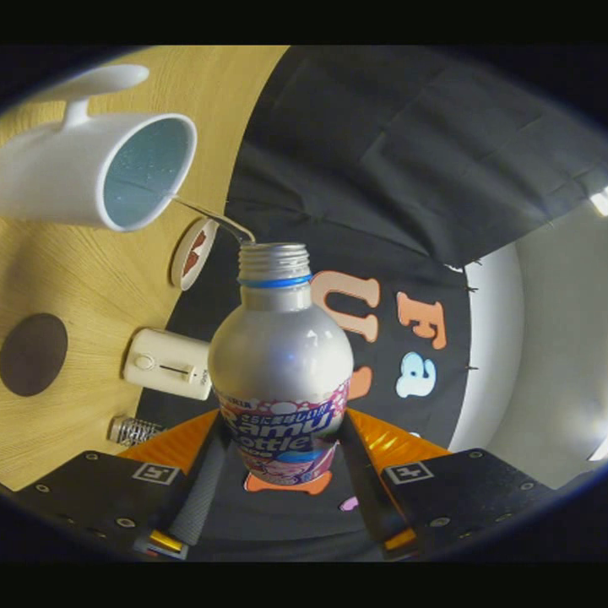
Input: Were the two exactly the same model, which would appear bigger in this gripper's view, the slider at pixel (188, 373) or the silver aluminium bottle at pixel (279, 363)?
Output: The silver aluminium bottle.
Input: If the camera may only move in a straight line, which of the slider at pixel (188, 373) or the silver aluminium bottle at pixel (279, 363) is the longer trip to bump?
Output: The slider.
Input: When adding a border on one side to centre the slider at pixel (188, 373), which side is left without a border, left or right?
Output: Right.
